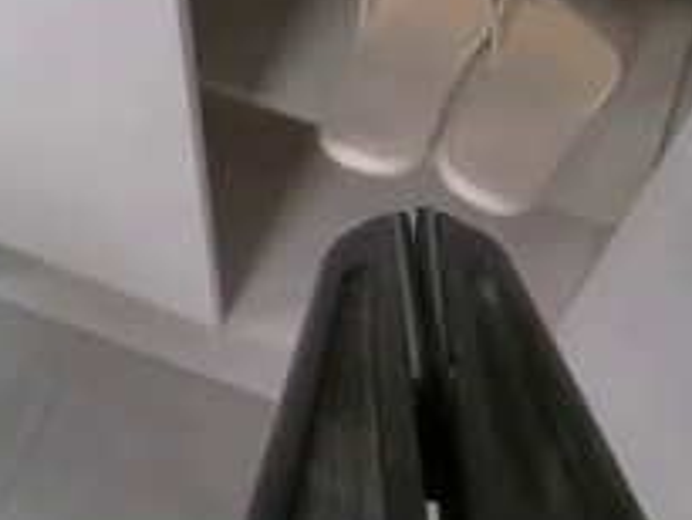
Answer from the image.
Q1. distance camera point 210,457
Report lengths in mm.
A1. 1013mm or so.

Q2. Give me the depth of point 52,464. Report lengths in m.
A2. It's roughly 1.01m from the lens.

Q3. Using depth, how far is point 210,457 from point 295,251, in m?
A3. Somewhere around 0.21m.

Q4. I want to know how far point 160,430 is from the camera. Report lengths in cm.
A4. Roughly 102cm.

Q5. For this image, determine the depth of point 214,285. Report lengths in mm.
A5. I'd estimate 898mm.

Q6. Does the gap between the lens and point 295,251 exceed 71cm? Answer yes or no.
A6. Yes.

